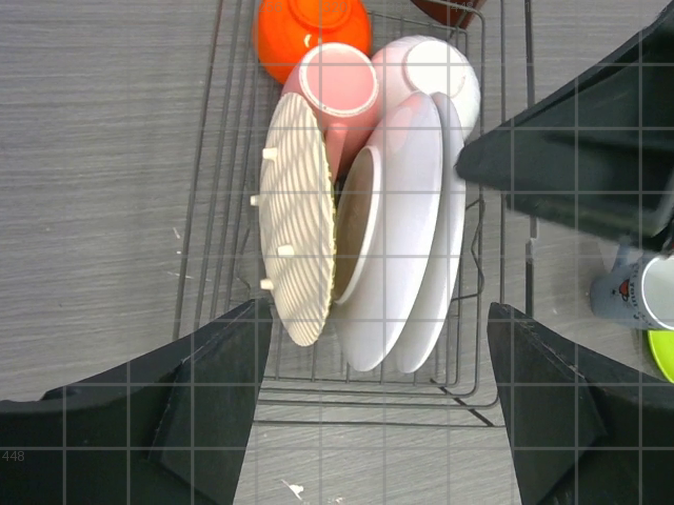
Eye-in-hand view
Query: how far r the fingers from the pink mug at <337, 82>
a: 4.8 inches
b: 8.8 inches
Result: b
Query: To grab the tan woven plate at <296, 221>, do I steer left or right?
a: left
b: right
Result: a
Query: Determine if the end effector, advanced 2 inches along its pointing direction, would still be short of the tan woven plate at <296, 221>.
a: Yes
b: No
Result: a
